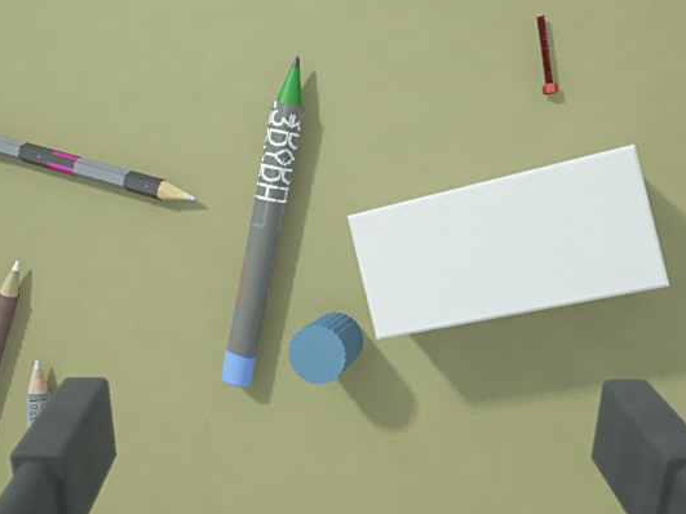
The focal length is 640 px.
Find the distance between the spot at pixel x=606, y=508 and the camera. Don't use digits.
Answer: Twenty-four centimetres.
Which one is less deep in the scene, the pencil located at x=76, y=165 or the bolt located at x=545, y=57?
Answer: The bolt.
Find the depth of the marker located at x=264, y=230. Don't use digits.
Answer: Twenty-six centimetres.
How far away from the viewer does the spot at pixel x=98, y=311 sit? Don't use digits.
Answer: Twenty-nine centimetres.
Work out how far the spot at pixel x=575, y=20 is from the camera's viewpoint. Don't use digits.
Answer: Twenty-three centimetres.
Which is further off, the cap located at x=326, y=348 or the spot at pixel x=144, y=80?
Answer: The spot at pixel x=144, y=80.
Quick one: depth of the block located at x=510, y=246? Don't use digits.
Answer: Twenty-one centimetres.
